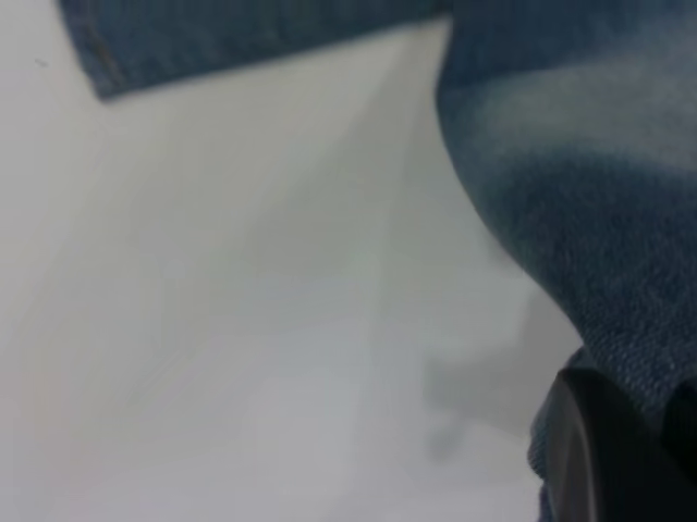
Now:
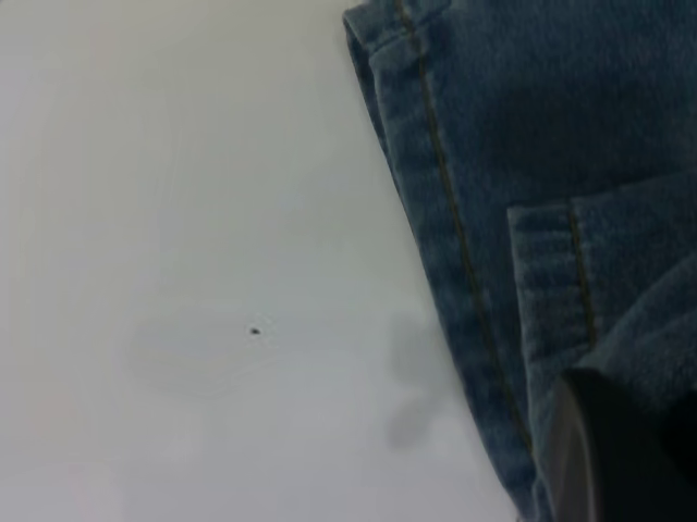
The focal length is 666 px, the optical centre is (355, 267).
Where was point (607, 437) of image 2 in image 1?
on the gripper
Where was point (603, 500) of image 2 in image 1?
on the gripper
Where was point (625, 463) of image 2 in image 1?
on the gripper
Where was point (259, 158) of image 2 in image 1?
out of view
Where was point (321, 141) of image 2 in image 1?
out of view
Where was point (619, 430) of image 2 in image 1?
on the gripper
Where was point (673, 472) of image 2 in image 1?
on the gripper
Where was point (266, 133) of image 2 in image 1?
out of view
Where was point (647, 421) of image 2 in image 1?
on the gripper
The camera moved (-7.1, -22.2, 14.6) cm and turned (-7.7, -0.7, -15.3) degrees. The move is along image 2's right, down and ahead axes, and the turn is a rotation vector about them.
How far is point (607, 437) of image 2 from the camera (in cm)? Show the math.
In image 1: it moves with the camera, so can't triangulate
Depth by eye: about 10.2 cm
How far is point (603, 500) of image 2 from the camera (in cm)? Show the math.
In image 1: it moves with the camera, so can't triangulate
Depth by eye: about 8.5 cm
